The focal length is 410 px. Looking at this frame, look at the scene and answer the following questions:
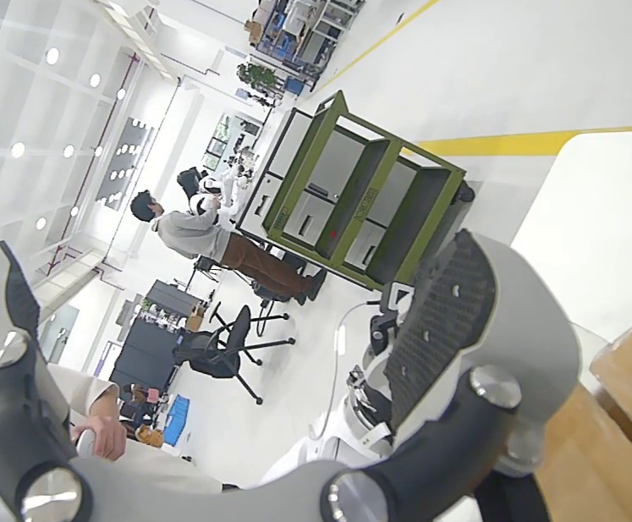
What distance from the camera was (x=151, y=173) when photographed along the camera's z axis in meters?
5.553

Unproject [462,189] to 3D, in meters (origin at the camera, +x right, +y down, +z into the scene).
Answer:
(0.619, -0.312, 1.931)

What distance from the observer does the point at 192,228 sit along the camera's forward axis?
2.676 meters

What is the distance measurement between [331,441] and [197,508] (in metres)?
0.392

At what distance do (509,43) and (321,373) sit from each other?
2.020 m

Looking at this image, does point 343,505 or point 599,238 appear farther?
point 599,238

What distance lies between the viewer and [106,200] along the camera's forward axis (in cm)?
547.1

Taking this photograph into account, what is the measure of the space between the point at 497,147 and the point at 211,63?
487.6 cm

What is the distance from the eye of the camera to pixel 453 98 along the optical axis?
244.0cm

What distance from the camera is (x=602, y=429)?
0.310 meters

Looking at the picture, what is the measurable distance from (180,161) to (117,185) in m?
1.023

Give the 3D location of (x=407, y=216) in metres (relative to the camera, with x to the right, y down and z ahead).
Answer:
(0.399, -0.208, 2.022)

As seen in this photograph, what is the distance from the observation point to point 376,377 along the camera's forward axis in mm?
368

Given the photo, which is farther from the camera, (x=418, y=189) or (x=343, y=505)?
(x=418, y=189)

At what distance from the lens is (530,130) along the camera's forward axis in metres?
1.759

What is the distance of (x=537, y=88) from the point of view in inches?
71.33

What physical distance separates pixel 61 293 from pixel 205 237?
3983mm

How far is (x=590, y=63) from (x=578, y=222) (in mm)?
1326

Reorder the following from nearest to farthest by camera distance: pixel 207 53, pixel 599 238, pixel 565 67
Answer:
pixel 599 238
pixel 565 67
pixel 207 53

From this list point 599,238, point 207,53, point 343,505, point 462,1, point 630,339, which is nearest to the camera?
point 343,505

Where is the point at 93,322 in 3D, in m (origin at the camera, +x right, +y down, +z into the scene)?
(-3.303, 0.958, 5.477)

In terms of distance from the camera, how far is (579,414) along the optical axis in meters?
0.331
